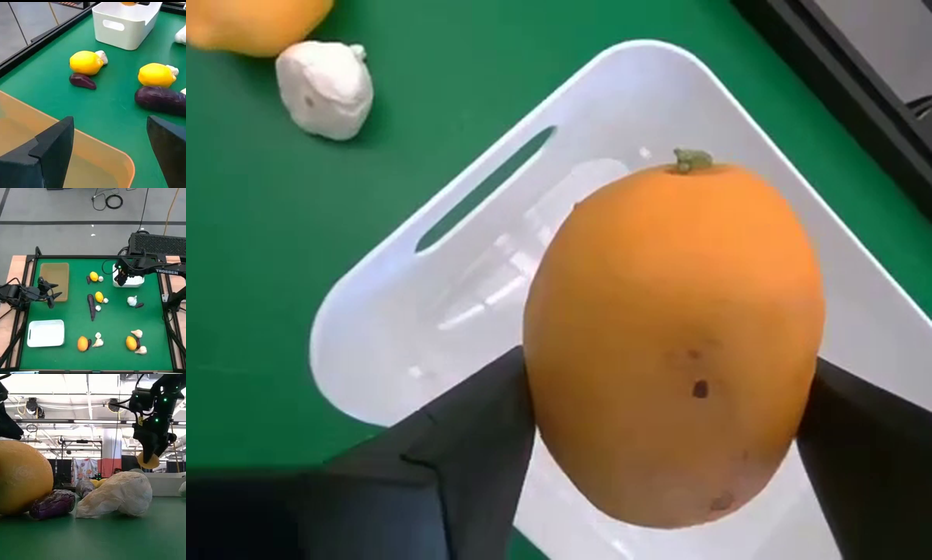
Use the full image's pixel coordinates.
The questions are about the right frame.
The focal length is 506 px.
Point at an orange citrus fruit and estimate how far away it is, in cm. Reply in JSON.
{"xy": [671, 342], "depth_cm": 7.7}
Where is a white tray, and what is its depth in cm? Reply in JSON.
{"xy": [419, 303], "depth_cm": 20.0}
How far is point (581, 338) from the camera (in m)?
0.08
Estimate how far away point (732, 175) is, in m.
0.09
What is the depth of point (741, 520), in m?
0.22
